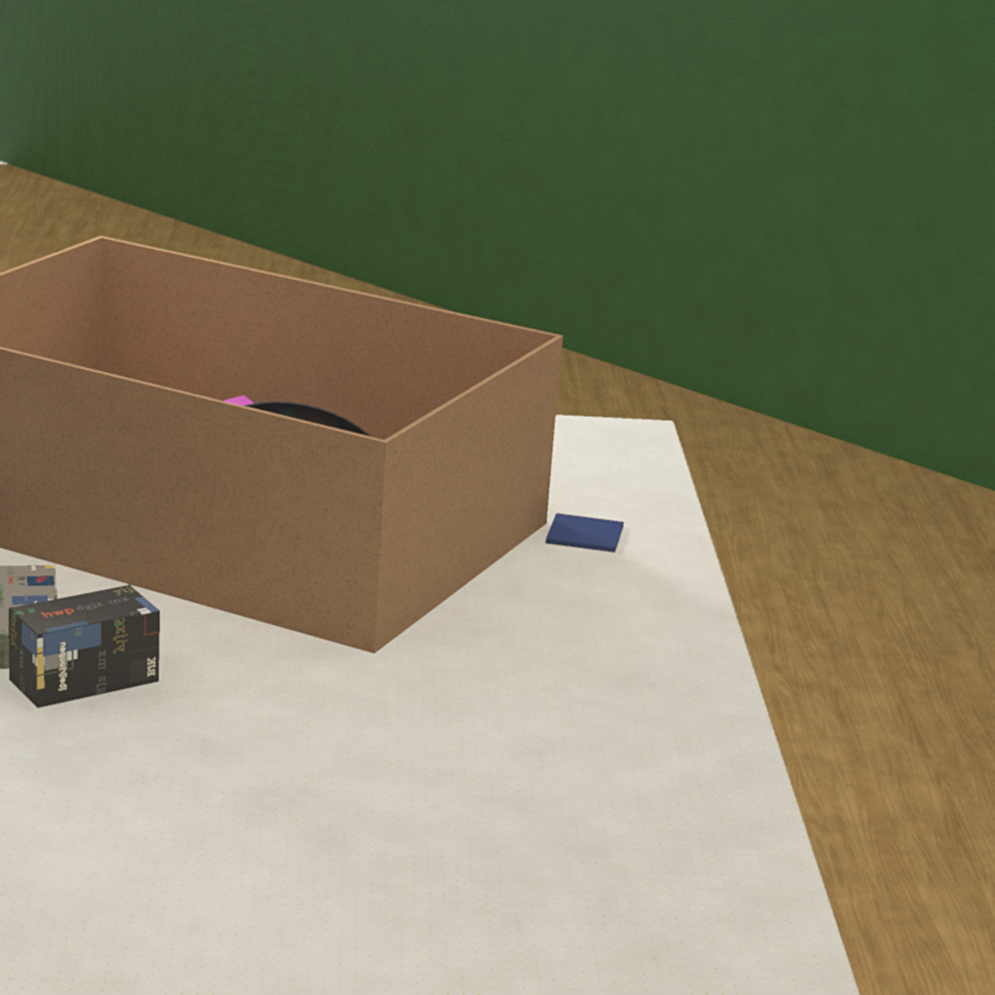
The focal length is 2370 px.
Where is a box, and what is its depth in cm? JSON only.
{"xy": [84, 645], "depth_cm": 215.1}
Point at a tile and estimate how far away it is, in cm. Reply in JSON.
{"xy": [584, 532], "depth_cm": 260.4}
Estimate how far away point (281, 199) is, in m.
6.341
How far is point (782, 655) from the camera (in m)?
4.267
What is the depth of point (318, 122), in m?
6.178
